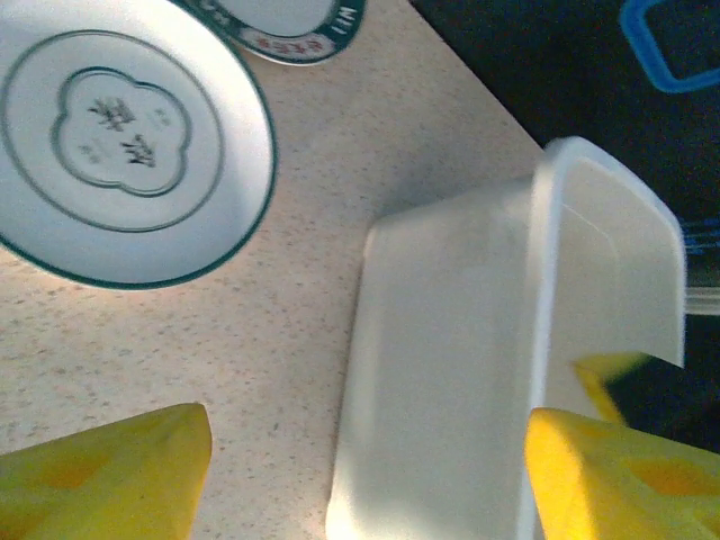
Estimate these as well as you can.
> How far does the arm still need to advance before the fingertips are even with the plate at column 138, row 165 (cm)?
19.6 cm
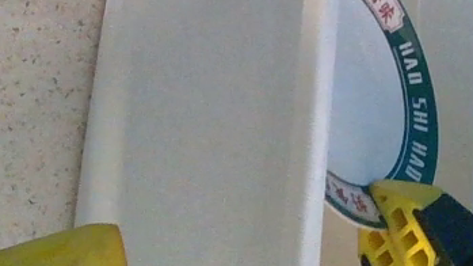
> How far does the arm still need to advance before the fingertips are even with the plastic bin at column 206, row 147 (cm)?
13.5 cm
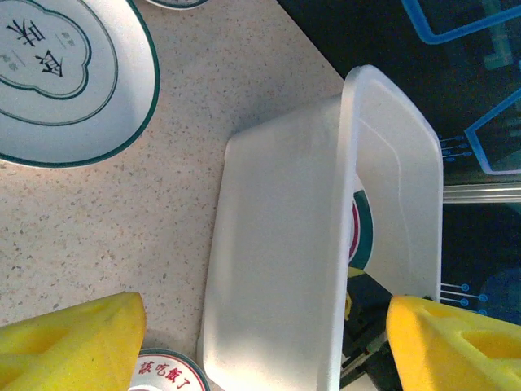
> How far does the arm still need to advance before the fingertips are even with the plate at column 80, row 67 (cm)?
21.6 cm
